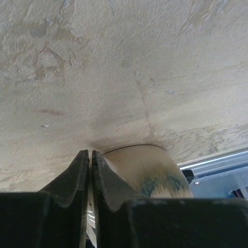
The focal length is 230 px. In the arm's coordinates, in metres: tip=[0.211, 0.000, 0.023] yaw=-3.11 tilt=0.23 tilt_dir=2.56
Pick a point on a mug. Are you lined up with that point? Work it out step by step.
Mug: pixel (150, 168)
Spot straight below the gripper: (82, 135)
Gap right in the picture ≈ 0.050 m
Gap up in the picture ≈ -0.030 m
Picture right, in the arm's axes = (cos(yaw), sin(yaw)) = (cos(-3.11), sin(-3.11)) = (-1.000, -0.032)
Picture up, in the arm's axes = (-sin(yaw), cos(yaw)) = (0.032, -1.000)
Move = gap right × picture right + gap up × picture up = 0.050 × (-1.000, -0.032) + (-0.030) × (0.032, -1.000) = (-0.051, 0.028) m
New position = tip + move = (0.211, 0.000) + (-0.051, 0.028) = (0.160, 0.028) m
Length of the move = √((-0.051)² + 0.028²) = 0.058 m
Lined up (within 0.02 m)? 0.058 ≥ 0.02, so no
